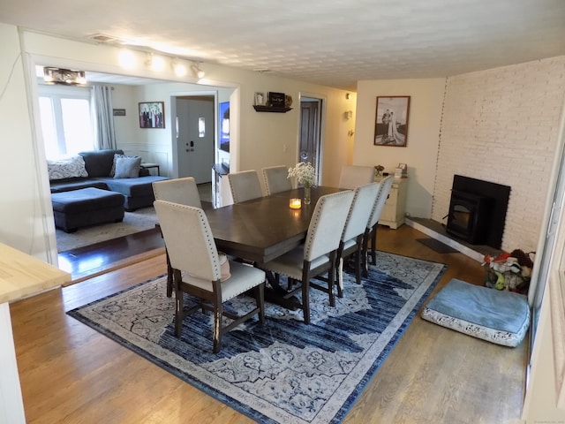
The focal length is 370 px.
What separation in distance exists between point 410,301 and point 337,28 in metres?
2.33

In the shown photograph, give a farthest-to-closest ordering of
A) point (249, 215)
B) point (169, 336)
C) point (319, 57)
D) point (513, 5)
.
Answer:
point (319, 57), point (249, 215), point (169, 336), point (513, 5)

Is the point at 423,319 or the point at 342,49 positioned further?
the point at 342,49

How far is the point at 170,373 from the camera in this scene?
2.27 meters

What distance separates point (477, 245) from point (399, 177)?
1.53m

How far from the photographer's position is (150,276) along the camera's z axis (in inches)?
144

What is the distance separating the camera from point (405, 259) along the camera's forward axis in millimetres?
4277

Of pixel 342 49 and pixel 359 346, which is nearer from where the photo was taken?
pixel 359 346

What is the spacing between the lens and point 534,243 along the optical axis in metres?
3.87

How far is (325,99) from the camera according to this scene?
7000 millimetres

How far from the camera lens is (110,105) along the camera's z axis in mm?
7691

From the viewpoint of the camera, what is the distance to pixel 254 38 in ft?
10.6

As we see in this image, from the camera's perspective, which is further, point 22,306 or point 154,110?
point 154,110

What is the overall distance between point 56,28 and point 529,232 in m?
4.84

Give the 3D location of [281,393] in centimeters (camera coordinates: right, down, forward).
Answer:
(-1, 103, 212)

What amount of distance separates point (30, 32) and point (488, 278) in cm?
453

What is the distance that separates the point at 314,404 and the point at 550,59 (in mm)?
3972

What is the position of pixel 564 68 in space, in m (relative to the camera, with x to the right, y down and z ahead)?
(2.71, -1.38, 3.57)

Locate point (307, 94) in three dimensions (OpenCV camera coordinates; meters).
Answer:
(0.44, -2.04, 6.45)

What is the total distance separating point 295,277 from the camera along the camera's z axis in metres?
2.81

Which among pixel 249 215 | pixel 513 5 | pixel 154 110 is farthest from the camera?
pixel 154 110

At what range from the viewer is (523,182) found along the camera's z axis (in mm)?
4027

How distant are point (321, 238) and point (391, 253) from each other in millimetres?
2075
